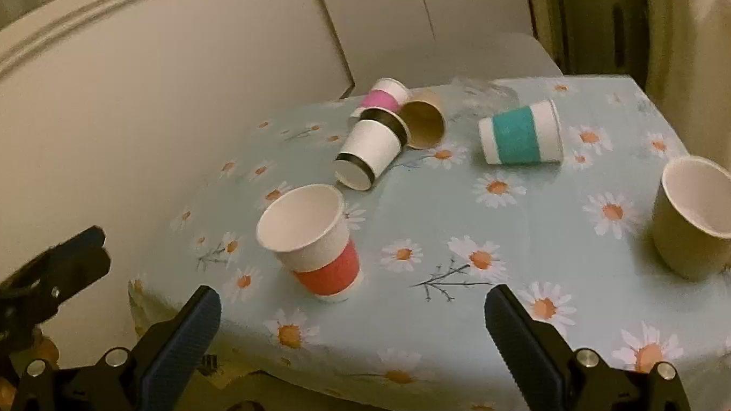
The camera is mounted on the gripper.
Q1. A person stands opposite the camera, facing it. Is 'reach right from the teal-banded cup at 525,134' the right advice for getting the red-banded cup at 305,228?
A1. Yes

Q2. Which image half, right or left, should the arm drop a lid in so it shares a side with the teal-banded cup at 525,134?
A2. Right

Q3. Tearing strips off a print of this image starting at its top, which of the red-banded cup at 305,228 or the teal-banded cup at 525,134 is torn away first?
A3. The teal-banded cup

